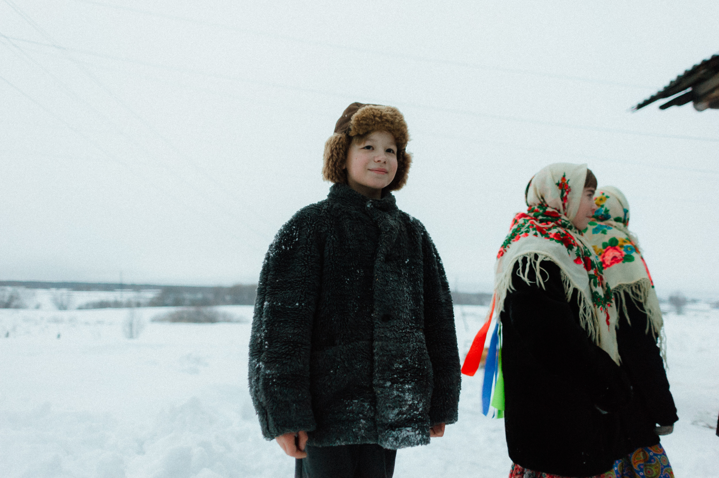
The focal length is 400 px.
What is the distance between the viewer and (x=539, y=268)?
58.2 inches

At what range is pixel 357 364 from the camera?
122 centimetres

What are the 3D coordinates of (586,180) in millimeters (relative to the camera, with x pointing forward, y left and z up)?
(1803, -1030, 264)

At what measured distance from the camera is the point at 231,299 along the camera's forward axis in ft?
143

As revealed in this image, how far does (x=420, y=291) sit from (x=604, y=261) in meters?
1.30

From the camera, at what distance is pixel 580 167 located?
1.78m

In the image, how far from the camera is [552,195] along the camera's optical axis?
176cm

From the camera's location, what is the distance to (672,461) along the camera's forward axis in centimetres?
284

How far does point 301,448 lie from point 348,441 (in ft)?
0.45

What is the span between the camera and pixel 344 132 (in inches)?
59.5

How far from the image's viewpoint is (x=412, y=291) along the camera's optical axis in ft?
4.48

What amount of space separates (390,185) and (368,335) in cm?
69

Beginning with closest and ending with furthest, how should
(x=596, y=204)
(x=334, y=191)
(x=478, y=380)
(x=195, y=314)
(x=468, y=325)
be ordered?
(x=334, y=191)
(x=596, y=204)
(x=478, y=380)
(x=468, y=325)
(x=195, y=314)

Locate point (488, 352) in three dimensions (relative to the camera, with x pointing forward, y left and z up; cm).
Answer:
(182, -59, -52)

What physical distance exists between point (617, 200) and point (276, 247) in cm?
215

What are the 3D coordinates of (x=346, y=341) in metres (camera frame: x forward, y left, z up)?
(1.23, 0.04, -0.32)

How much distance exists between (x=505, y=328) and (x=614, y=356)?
1.57 ft

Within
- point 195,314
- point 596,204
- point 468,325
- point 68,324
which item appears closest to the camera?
point 596,204

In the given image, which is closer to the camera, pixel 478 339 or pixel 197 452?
pixel 478 339

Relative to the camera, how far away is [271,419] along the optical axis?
1.10m

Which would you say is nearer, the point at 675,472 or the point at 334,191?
the point at 334,191

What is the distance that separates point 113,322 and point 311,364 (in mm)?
19073

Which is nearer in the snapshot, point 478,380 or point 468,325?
point 478,380
